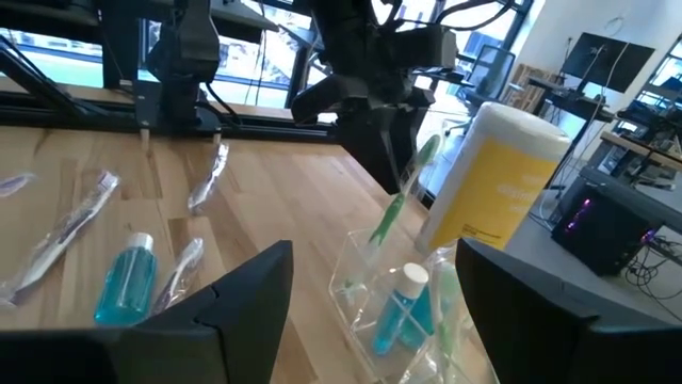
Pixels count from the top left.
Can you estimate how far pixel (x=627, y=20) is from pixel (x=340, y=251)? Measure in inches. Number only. 221.1
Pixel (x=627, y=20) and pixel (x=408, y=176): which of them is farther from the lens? pixel (x=627, y=20)
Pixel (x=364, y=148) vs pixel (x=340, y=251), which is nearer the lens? pixel (x=364, y=148)
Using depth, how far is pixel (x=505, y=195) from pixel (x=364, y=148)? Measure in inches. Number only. 7.6
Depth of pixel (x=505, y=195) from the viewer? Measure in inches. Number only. 15.2
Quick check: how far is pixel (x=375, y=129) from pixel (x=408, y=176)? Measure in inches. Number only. 2.6
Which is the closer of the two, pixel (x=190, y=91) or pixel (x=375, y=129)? pixel (x=375, y=129)
